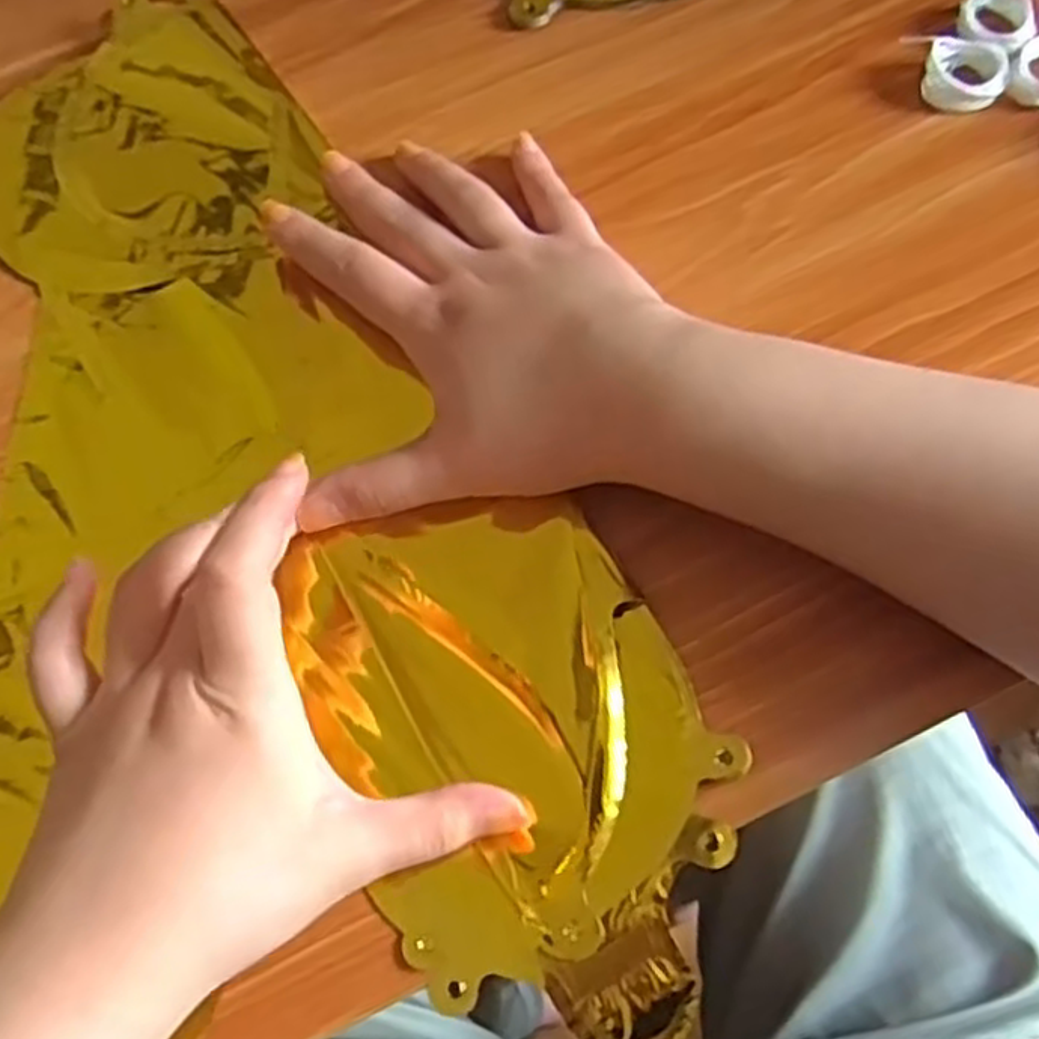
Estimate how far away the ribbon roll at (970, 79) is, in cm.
39.1
